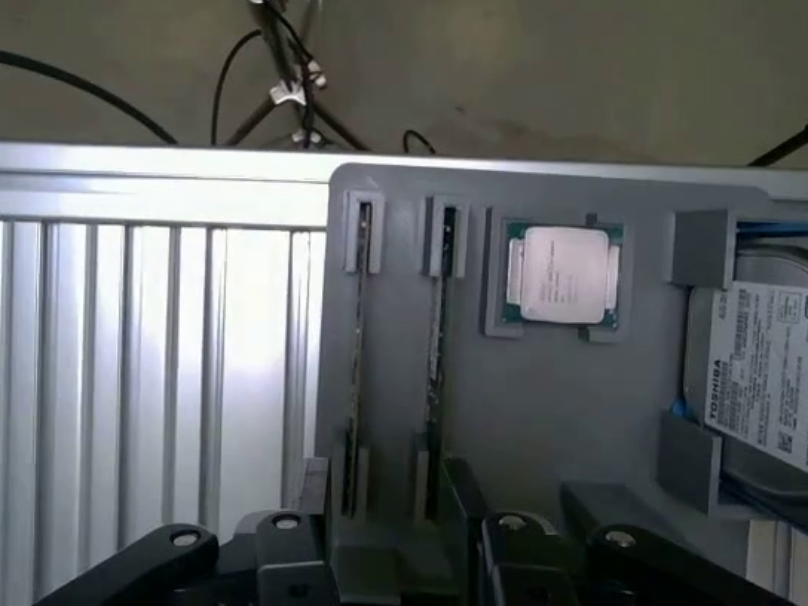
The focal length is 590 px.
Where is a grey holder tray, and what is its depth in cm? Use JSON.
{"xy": [578, 413], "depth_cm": 27.1}
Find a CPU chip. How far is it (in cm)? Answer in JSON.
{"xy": [563, 277], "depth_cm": 25.6}
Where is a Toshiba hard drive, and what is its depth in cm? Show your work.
Pixel: (771, 391)
Edge pixels: (749, 244), (749, 495)
Size in the image = 495 - 244 = 251 px
Physical size ≈ 9.7 cm
Distance from the camera = focal length * physical size / size in the image = 590 * 9.7 / 251 = 22.8 cm
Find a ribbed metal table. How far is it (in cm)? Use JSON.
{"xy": [149, 369], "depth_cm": 27.6}
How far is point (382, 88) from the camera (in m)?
1.128
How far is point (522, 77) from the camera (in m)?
1.135
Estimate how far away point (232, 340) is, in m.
0.277
